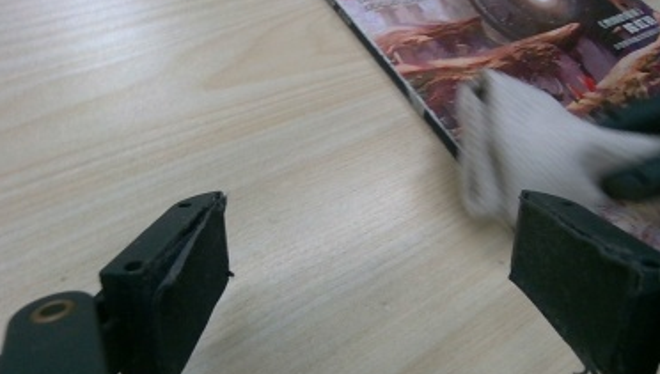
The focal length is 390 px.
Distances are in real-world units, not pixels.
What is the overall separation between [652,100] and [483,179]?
0.236 ft

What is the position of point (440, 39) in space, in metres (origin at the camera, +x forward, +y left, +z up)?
(0.189, -0.055, 0.073)

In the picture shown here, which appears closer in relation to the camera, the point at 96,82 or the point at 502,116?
the point at 502,116

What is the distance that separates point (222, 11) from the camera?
193 millimetres

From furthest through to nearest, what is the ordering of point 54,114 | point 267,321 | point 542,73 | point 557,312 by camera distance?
point 542,73 > point 54,114 > point 267,321 > point 557,312

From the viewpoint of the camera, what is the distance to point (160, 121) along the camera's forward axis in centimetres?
15.5

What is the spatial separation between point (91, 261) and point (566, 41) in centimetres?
24.0

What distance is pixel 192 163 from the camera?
14.6cm

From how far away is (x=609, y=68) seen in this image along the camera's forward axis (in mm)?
195

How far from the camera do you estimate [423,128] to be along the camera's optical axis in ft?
0.550

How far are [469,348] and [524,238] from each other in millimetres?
56

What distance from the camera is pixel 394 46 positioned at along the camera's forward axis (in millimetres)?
183

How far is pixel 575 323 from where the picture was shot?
0.070m

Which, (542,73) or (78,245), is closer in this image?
(78,245)

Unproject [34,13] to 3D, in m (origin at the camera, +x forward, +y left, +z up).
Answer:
(0.177, 0.134, 0.079)

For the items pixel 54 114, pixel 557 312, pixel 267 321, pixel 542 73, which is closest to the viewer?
pixel 557 312

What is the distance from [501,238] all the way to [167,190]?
12.5cm

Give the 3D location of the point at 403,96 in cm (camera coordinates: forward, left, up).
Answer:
(17.6, -3.4, 4.2)

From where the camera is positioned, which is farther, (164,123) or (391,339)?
(164,123)

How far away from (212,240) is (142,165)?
7.7 cm

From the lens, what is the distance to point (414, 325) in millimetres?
125

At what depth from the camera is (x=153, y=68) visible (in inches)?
6.62

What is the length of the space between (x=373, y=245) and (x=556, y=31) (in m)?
0.166
